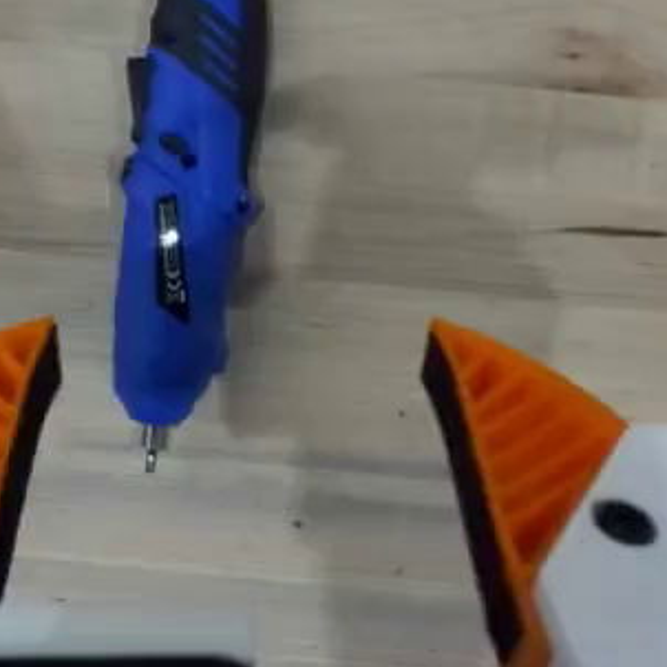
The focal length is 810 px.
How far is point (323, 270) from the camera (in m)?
0.364
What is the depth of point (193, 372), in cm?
33.1
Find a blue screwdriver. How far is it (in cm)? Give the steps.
Pixel: (199, 69)
Endpoints: (125, 191), (255, 197)
Size in pixels = √((255 - 125)² + (197 - 191)²) = 130 px
Physical size ≈ 5.3 cm
Depth = focal length · physical size / size in pixels = 810 · 5.3 / 130 = 33.0 cm
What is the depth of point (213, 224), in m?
0.323
